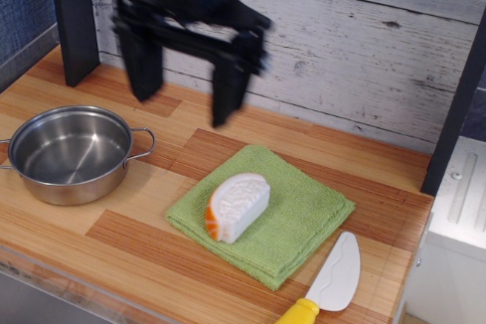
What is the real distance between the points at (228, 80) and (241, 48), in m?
0.02
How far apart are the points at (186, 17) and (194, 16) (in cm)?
0.5
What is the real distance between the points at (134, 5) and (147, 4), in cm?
2.4
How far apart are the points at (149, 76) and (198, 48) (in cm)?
4.8
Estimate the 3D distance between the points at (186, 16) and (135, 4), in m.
0.05
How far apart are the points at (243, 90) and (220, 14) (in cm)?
5.3
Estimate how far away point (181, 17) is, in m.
0.33
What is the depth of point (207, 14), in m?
0.33
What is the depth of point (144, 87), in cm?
38.1
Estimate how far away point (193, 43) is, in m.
0.34
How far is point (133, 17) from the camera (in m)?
0.35
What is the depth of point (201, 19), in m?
0.32
